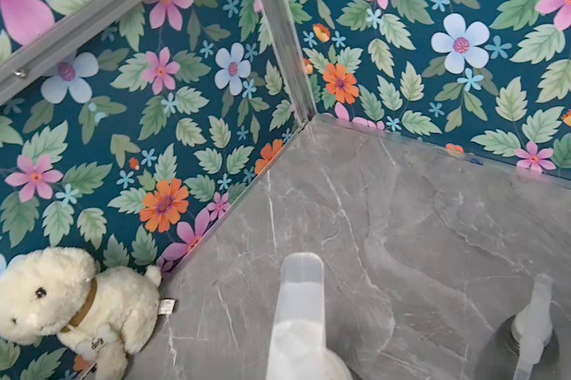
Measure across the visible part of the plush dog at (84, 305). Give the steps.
Real size ≈ 21.8 cm
Edge pixels: (8, 265), (148, 338)
Size in the image = √((148 − 8)² + (338 − 265)²) = 158 px
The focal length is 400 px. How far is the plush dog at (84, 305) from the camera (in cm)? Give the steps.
Distance = focal length × real size / size in the image = 400 × 21.8 / 158 = 55.2 cm
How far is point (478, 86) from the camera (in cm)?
61.9
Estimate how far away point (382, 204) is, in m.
0.668
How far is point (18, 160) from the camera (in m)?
0.553
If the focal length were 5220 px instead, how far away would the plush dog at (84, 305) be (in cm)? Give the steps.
Distance = focal length × real size / size in the image = 5220 × 21.8 / 158 = 720.2 cm
